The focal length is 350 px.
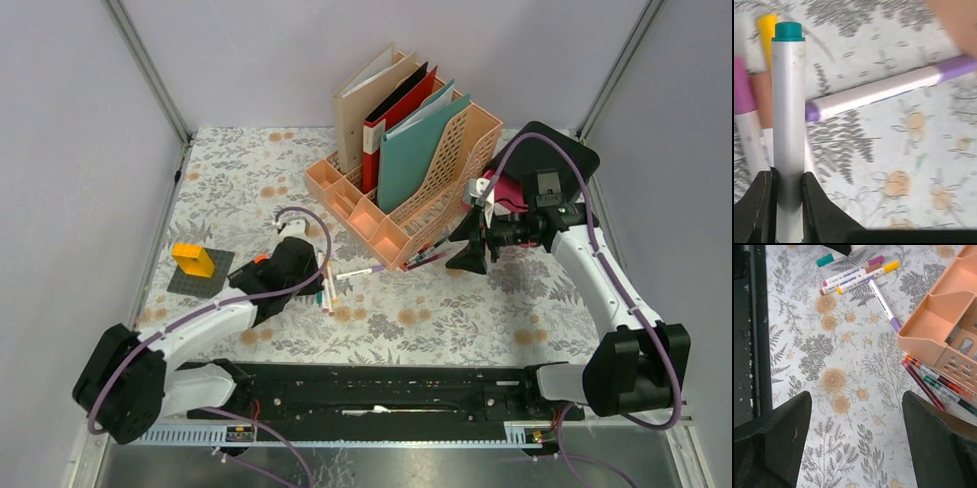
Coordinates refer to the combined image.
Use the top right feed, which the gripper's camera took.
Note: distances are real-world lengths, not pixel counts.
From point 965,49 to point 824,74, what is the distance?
0.326 feet

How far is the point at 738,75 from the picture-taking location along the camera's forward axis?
7.13 inches

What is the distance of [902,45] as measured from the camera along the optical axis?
0.234 meters

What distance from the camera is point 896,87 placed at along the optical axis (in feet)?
0.735

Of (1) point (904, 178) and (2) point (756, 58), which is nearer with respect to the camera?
(2) point (756, 58)

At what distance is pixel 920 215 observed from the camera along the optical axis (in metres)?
0.246

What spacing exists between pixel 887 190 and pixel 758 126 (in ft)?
0.314

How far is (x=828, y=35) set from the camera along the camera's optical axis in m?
0.211

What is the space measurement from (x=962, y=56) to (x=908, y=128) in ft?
0.200

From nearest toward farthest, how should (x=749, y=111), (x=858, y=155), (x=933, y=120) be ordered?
(x=749, y=111), (x=858, y=155), (x=933, y=120)

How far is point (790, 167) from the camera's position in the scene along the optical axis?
0.135 meters

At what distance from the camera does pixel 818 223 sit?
0.282 feet

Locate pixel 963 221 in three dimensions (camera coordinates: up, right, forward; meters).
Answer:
(-0.072, 0.076, 0.262)

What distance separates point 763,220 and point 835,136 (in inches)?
5.15

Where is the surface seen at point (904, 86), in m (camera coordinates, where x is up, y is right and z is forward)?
(0.022, 0.030, 0.227)

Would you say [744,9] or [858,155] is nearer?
[744,9]

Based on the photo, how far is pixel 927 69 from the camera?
0.771 feet
